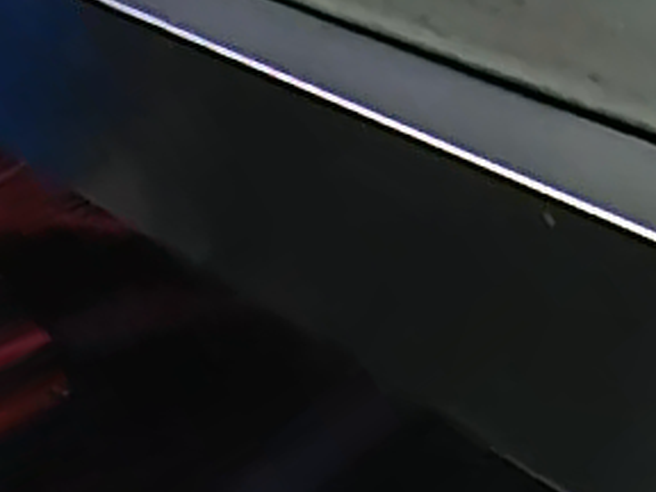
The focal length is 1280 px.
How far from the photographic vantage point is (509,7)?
1.522ft

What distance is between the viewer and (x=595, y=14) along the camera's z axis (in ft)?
1.47

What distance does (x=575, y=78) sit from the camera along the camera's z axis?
0.39m

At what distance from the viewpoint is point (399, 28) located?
0.43 m

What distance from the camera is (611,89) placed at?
0.38m
